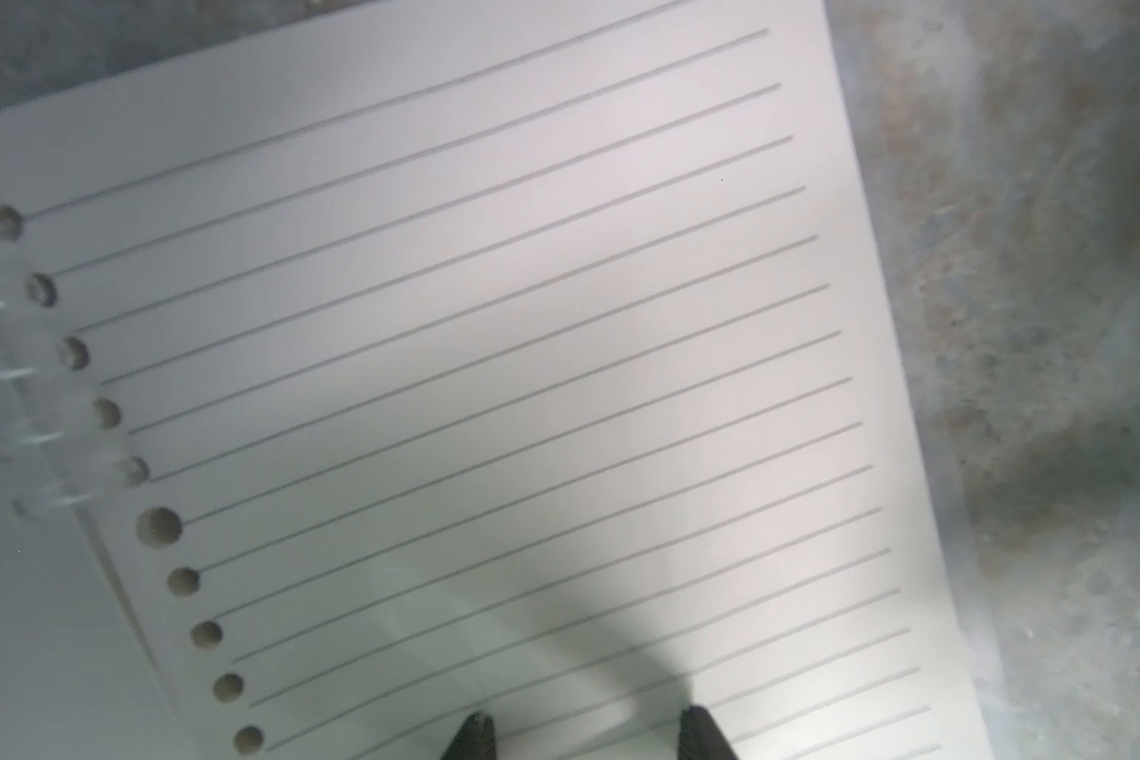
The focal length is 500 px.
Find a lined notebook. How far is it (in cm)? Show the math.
Location: (437, 266)
Edge pixels: (111, 571), (905, 389)
Size in pixels = √((905 - 111)² + (571 - 389)²) = 815 px
Physical size ≈ 14.6 cm
Depth = focal length · physical size / size in pixels = 500 · 14.6 / 815 = 9.0 cm
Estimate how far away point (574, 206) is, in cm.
8.3
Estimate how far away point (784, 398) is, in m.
0.089
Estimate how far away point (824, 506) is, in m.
0.092
